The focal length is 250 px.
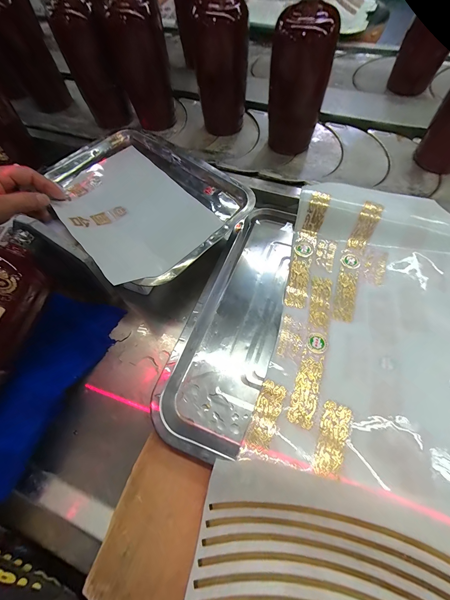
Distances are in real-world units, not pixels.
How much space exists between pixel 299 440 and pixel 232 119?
51.1 centimetres

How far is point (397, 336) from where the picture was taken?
29.6cm

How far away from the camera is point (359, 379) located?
11.03 inches

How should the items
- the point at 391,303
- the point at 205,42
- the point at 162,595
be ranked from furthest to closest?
the point at 205,42 > the point at 391,303 > the point at 162,595

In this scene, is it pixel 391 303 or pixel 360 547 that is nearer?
pixel 360 547

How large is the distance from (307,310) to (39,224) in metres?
0.312

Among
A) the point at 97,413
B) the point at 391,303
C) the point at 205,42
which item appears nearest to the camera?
the point at 97,413

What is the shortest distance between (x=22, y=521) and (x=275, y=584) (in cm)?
23.0

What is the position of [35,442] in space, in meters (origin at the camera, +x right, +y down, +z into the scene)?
(-0.178, 0.134, 0.239)

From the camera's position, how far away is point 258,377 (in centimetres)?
28.9

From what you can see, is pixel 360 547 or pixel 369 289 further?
pixel 369 289

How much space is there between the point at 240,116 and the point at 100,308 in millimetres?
415

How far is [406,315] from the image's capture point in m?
0.306

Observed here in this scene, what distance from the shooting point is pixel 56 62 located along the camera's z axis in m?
0.519

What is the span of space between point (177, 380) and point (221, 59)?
1.532ft

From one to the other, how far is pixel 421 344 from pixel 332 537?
0.213 m

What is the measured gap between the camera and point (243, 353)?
30.4 centimetres

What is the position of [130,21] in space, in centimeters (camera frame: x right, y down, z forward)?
(-13.9, -40.9, 35.9)

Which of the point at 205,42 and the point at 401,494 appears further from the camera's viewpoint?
the point at 205,42

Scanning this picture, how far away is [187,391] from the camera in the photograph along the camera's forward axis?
0.910 ft

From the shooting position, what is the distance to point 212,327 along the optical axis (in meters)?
0.315

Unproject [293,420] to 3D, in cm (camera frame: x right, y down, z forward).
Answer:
(7.2, 12.5, 26.5)

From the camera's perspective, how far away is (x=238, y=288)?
34.3cm
